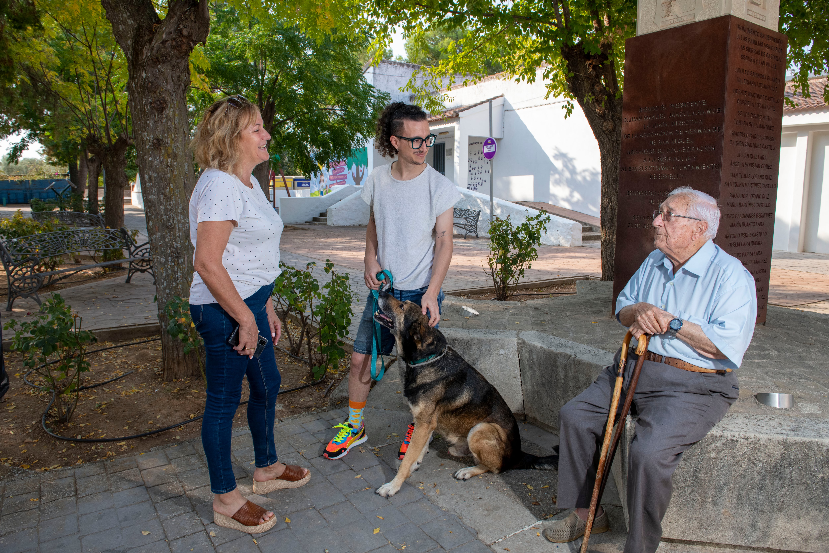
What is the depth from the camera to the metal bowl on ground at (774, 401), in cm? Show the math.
Opposite edges: (756, 398), (793, 401)
Actual size across the line of sight ≈ 19.2 cm
Size in pixels = √((793 − 756)² + (401 − 398)²) = 37 px
Focal length ≈ 550 px
Distance = focal length × actual size / size in pixels = 550 × 19.2 / 37 = 285.4 cm
